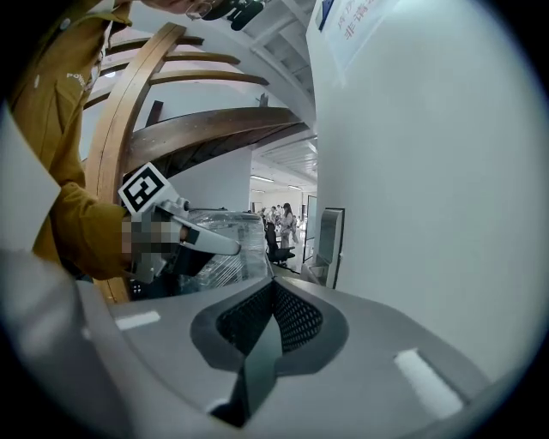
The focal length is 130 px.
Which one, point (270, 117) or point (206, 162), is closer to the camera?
point (270, 117)

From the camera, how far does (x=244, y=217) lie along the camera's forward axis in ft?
3.20

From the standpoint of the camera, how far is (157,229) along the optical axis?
0.14 meters

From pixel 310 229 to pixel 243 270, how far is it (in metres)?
1.77

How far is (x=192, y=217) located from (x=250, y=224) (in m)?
0.43

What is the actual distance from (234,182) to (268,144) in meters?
0.93

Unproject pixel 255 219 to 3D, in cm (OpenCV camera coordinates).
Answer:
(-16.7, 2.8, 106.2)

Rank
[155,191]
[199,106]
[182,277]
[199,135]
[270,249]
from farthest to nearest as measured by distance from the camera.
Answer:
[270,249]
[199,106]
[182,277]
[199,135]
[155,191]

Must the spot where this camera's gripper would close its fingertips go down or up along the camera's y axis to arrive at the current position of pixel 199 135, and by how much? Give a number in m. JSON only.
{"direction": "up", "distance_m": 0.552}

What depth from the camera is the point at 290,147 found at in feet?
7.61

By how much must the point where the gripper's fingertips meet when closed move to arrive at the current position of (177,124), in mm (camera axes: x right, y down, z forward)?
(-553, -578, 434)

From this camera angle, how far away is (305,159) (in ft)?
9.90

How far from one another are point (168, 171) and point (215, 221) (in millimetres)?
915

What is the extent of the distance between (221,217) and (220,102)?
2.27 m

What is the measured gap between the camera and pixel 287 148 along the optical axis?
2472 mm

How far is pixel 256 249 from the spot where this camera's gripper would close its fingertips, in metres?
0.99

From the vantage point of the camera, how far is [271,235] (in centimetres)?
278.9

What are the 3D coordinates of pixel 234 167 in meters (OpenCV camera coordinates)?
(-0.736, -0.886, 2.205)

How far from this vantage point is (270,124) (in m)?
1.07

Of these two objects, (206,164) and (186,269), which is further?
(206,164)

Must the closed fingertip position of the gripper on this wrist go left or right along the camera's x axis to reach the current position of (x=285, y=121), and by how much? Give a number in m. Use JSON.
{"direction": "right", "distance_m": 0.113}

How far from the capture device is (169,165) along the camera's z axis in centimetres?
89.0

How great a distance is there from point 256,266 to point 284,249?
6.112 feet

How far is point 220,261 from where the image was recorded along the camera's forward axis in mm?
811

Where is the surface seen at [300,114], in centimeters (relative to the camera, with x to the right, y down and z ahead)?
(31.1, -126.0, 134.2)

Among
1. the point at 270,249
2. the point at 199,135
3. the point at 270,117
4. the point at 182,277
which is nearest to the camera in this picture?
the point at 199,135

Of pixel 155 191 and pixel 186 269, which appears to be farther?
pixel 186 269
